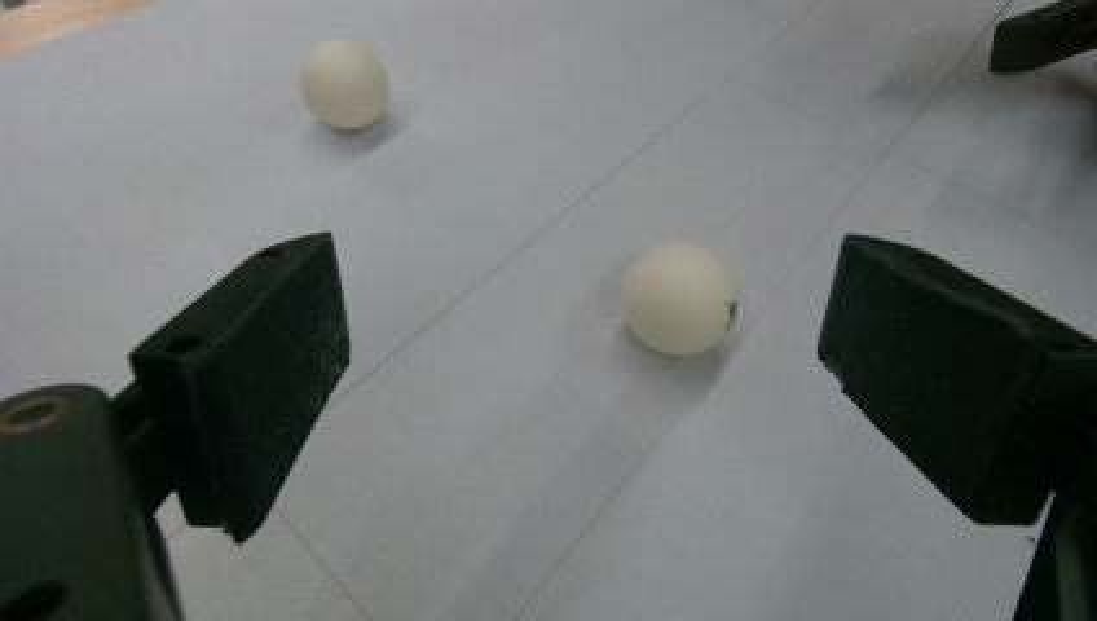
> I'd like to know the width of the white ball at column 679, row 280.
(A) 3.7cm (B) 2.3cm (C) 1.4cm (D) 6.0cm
A
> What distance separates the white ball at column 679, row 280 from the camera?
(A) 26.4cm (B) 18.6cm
B
